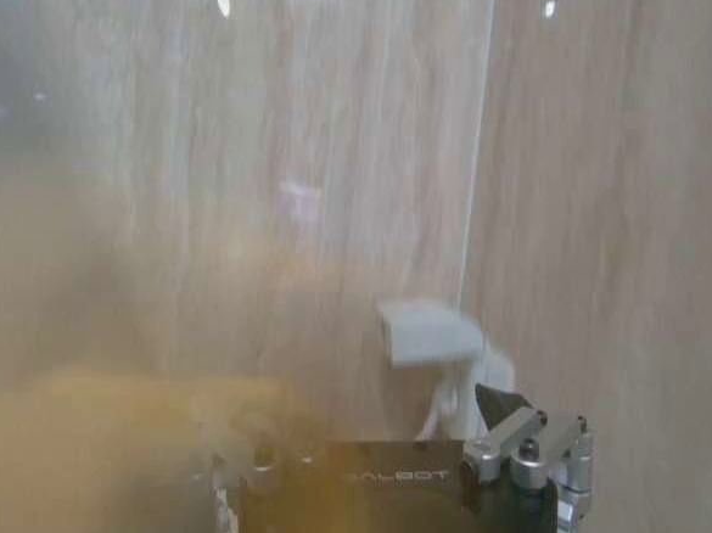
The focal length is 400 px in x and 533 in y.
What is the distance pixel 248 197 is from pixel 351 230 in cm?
11.5

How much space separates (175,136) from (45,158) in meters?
0.143

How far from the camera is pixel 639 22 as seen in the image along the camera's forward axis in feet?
1.073

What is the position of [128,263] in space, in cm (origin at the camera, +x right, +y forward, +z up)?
(-26.1, 45.1, 0.2)

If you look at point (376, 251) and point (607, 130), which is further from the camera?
point (376, 251)

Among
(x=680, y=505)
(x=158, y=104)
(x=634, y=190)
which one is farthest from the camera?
(x=158, y=104)

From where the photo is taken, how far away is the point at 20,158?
1.376ft

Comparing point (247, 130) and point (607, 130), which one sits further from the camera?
point (247, 130)

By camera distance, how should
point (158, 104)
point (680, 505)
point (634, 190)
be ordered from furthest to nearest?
point (158, 104), point (634, 190), point (680, 505)

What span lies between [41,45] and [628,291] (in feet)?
1.920

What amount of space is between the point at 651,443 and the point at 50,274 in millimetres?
593

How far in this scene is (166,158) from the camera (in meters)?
0.425

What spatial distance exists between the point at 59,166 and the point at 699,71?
23.32 inches

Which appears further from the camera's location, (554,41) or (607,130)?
(554,41)

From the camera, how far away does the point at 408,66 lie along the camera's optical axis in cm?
46.3

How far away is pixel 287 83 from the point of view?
438mm

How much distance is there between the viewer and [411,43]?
0.465 metres

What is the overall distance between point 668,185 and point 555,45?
0.207 m

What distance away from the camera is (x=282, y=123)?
436 millimetres

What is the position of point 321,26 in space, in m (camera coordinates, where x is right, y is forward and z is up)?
(-0.039, 0.447, 0.205)

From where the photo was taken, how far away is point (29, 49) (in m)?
0.407

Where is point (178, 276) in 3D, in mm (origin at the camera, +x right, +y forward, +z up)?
(-199, 439, -9)

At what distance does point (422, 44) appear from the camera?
0.467m
